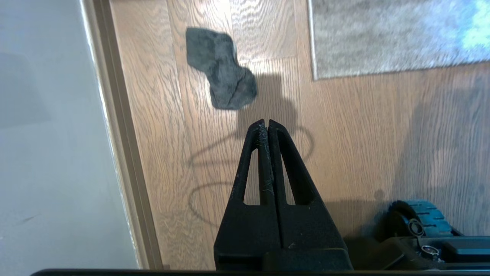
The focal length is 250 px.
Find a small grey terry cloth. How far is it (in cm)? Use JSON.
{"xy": [211, 52], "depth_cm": 45.4}
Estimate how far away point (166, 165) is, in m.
0.577
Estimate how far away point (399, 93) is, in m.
0.532
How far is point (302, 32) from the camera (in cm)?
50.6
